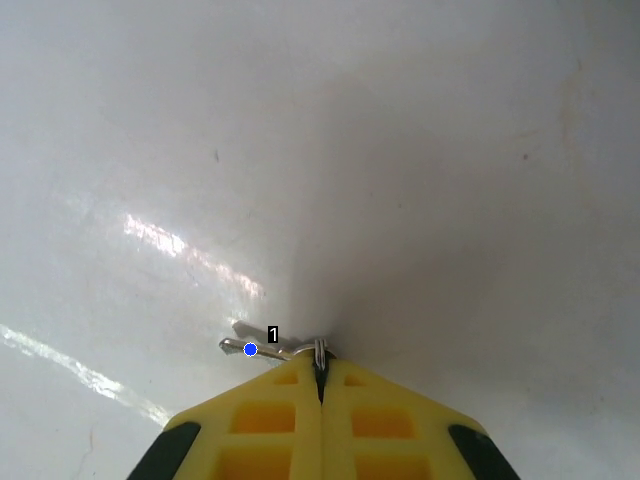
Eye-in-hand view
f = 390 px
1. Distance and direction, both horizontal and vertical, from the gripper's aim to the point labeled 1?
left 1.9 cm, up 0.2 cm
